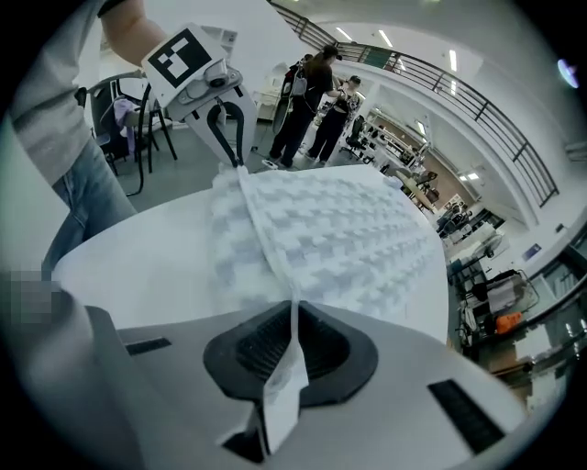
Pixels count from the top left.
Operator: how far pixel (221, 185) from the towel at (330, 229)
(in mm) A rough figure will do. Reply in plain English.
Robot: The distance separating pixel (221, 185) and the towel at (330, 229) is roughly 194 mm.
Operator: From where this photo was taken, how far away is pixel (260, 251)? (in mm) A rough figure will do. Reply in plain English.
Robot: The z-distance from the camera to pixel (260, 251) is 163 mm.
Operator: Could you work out the distance between pixel (376, 205) and pixel (293, 287)? (in mm) A rough figure will do. Reply in plain English.
Robot: Going straight from pixel (376, 205) to pixel (293, 287) covers 353 mm.
